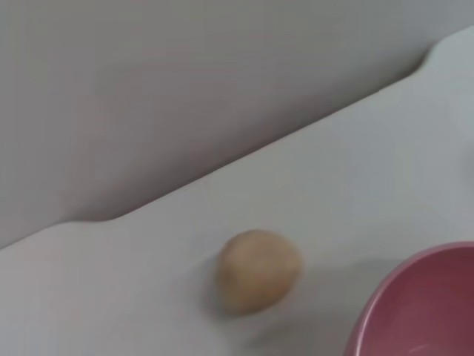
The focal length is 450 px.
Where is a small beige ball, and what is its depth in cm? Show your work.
Location: (258, 269)
Opposite edges: (252, 231), (262, 310)
Span in pixels = sqrt((262 - 252)^2 + (310 - 231)^2) = 80 px
Real span: about 5.4 cm
Distance from the camera = focal length * real span / span in pixels = 450 * 5.4 / 80 = 30.4 cm
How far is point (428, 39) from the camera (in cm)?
46.3
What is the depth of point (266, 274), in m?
0.294
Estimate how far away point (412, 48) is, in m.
0.461
